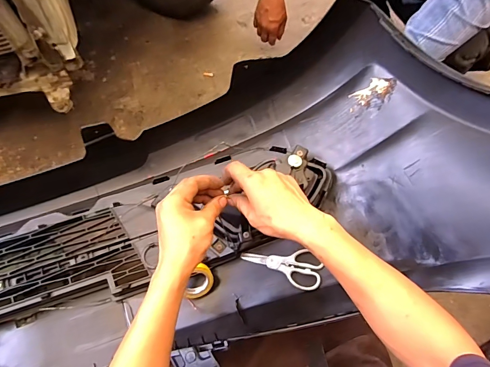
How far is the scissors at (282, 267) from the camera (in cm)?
62.6
